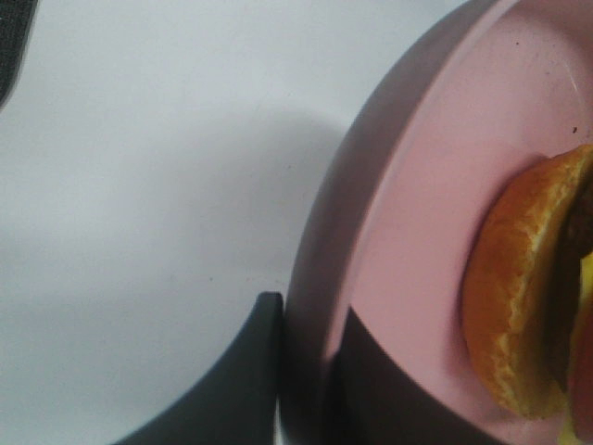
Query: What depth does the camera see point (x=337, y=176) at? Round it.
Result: About 9cm.
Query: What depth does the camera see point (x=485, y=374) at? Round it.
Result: About 15cm.
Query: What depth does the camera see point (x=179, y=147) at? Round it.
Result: About 24cm.
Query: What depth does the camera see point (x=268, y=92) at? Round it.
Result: About 27cm.
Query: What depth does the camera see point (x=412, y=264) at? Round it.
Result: About 14cm.
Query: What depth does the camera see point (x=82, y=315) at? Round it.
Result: About 23cm.
